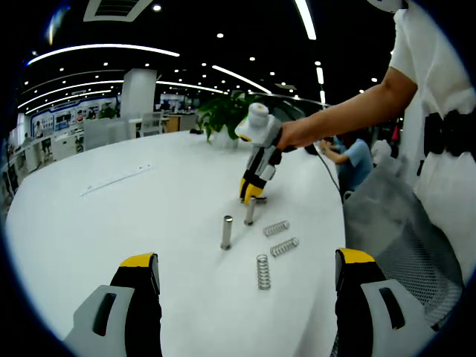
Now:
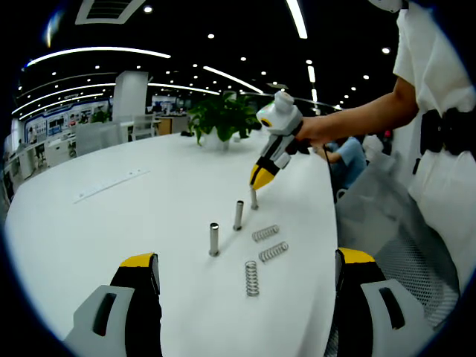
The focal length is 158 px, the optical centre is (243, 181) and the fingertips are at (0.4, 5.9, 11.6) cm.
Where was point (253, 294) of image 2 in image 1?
[265, 288]
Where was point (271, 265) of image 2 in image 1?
[282, 260]
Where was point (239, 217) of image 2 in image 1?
[250, 212]
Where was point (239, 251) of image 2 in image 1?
[251, 245]
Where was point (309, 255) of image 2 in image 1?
[319, 251]
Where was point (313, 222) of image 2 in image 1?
[322, 220]
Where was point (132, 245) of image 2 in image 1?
[139, 244]
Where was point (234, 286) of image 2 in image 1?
[245, 280]
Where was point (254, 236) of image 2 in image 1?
[265, 231]
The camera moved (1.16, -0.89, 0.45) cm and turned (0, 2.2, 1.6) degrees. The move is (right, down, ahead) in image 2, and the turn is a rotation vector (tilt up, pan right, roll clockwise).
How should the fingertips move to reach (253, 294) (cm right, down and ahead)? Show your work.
Same point in image 1: (265, 288)
Lens distortion: too large to triangulate
Depth ≈ 16.4 cm
Right of the camera ≈ 1.2 cm
Down from the camera ≈ 14.5 cm
From the fingertips = (right, down, depth) - fingertips = (1.2, 14.5, 16.4) - (0.4, 5.9, 11.6) = (0.8, 8.6, 4.8) cm
Between the fingers? no
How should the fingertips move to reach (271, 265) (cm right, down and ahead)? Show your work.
Same point in image 1: (282, 260)
Lens distortion: too large to triangulate
Depth ≈ 21.3 cm
Right of the camera ≈ 4.2 cm
Down from the camera ≈ 12.8 cm
From the fingertips = (right, down, depth) - fingertips = (4.2, 12.8, 21.3) - (0.4, 5.9, 11.6) = (3.8, 6.9, 9.7) cm
Between the fingers? no
